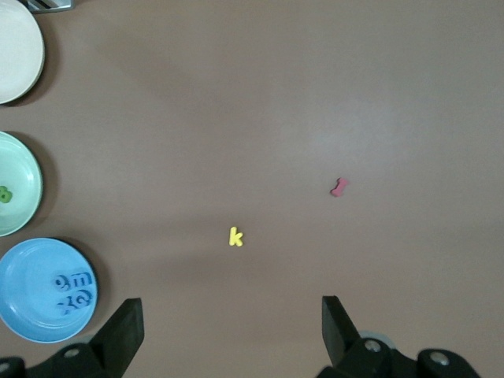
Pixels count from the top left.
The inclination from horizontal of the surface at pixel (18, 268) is 18 deg.
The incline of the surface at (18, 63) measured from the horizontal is 0 deg.
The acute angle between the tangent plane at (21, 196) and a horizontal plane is 1 deg.
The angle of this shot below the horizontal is 85 deg.
